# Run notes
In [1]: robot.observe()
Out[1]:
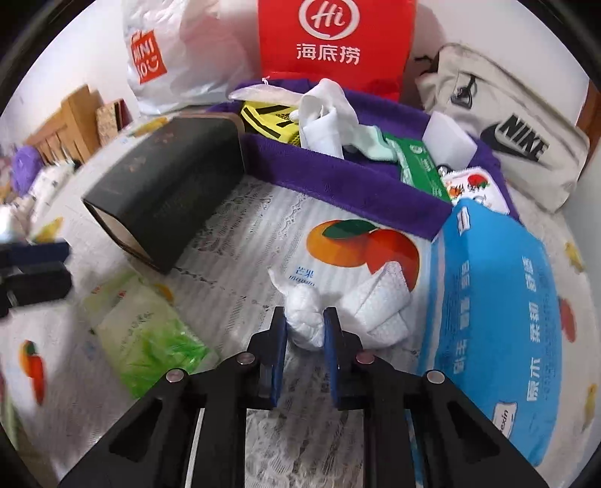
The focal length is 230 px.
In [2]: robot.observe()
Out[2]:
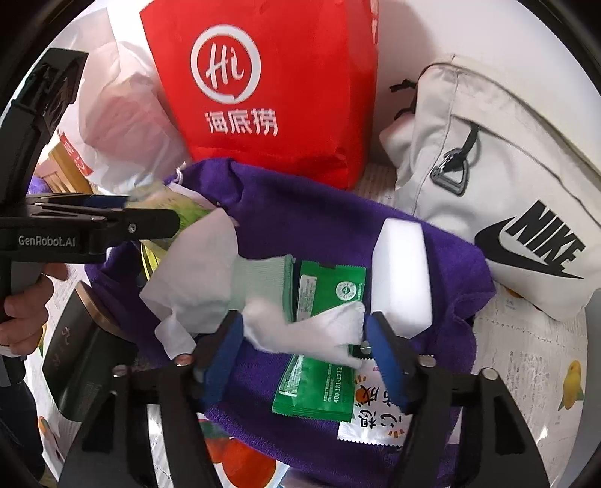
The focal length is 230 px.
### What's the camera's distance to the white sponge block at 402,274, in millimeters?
137 mm.

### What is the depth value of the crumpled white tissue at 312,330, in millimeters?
147 mm.

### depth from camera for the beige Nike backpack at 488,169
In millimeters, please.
131 mm.

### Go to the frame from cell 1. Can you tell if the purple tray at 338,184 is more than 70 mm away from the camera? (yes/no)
Yes.

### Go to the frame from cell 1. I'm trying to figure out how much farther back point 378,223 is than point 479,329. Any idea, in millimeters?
100 mm.

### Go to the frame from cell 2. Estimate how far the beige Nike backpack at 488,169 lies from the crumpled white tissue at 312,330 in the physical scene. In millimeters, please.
184 mm.

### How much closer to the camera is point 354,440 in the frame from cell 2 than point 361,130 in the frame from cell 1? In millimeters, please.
102 mm.

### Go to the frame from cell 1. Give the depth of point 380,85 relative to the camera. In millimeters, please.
254 mm.

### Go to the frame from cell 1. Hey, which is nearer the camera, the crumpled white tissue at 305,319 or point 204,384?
Point 204,384.

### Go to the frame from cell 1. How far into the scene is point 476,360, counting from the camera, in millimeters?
66 mm.

